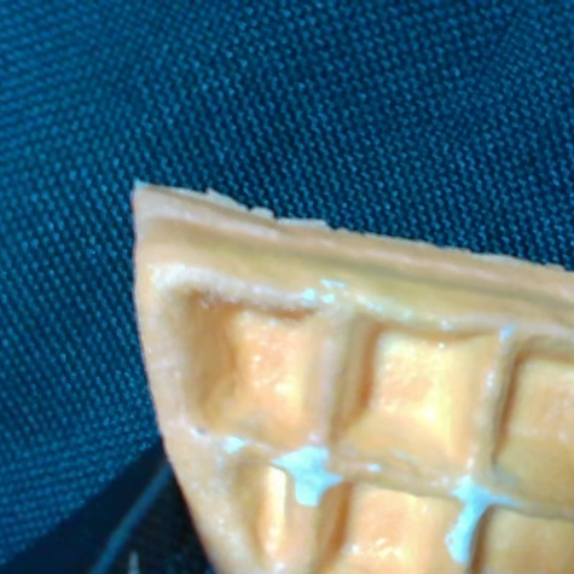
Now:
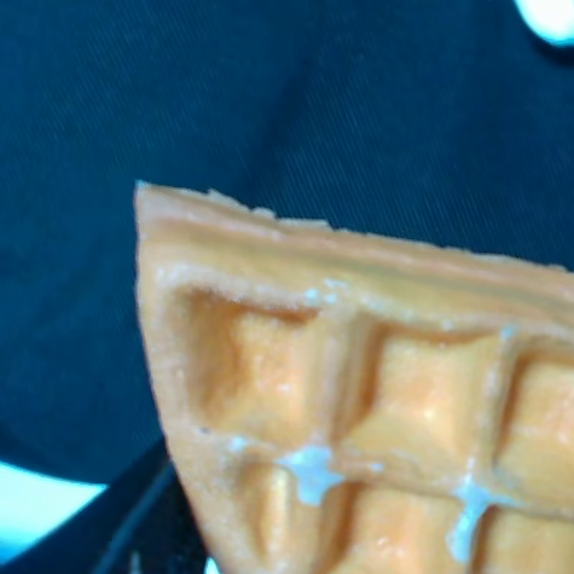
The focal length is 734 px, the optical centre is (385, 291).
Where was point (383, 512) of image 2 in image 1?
moved
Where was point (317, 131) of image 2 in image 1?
hidden
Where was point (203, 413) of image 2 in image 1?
moved
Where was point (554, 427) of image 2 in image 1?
moved
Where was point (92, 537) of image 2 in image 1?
on the gripper
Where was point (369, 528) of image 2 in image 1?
moved
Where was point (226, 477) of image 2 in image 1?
moved
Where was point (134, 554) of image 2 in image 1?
on the gripper
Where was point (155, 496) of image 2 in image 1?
on the gripper
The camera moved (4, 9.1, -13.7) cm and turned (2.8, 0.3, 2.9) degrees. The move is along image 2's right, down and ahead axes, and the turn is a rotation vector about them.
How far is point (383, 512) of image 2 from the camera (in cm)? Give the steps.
In image 1: it moved, so can't triangulate
Depth by eye ≈ 9.7 cm
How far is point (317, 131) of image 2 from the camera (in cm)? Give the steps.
In image 1: hidden, so can't triangulate
Depth by eye ≈ 26.7 cm
